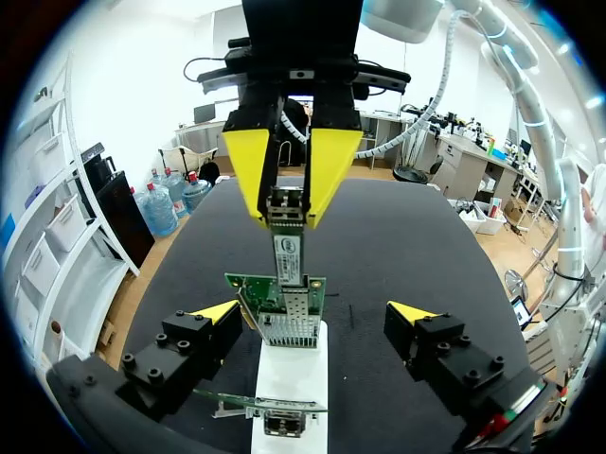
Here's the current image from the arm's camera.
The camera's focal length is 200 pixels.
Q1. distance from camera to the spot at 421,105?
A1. 81.2 inches

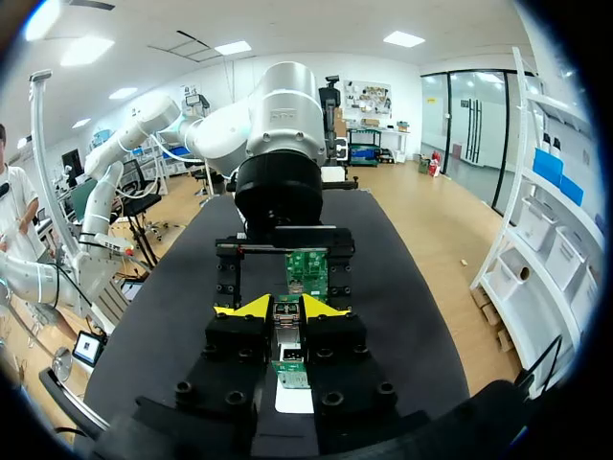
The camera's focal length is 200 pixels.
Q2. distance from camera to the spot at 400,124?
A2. 141.1 inches

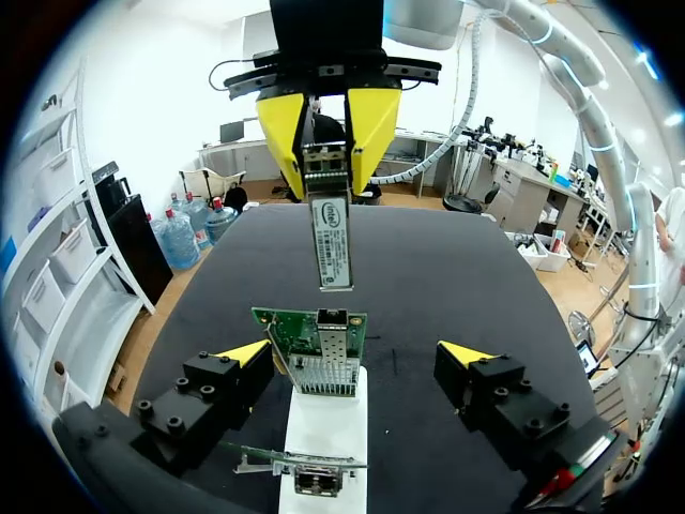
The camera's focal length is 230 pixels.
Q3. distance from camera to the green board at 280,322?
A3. 4.9 inches

